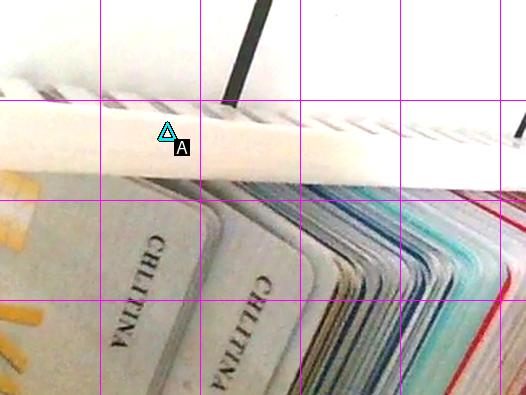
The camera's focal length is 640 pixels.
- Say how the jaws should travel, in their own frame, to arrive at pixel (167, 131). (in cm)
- 0.6 centimetres left, then 3.8 centimetres up, then 0.4 centimetres back.
